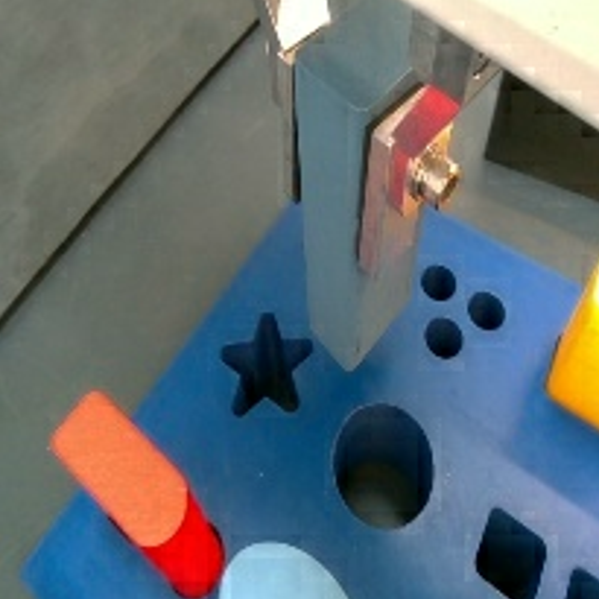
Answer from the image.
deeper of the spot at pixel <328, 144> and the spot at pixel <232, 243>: the spot at pixel <232, 243>
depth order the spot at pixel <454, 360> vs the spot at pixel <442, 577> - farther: the spot at pixel <454, 360>
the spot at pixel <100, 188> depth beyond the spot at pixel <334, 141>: 22.6 cm
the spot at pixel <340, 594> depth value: 12.7 cm
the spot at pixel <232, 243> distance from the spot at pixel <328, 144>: 20.6 cm
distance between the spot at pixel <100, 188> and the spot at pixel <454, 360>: 28.1 cm
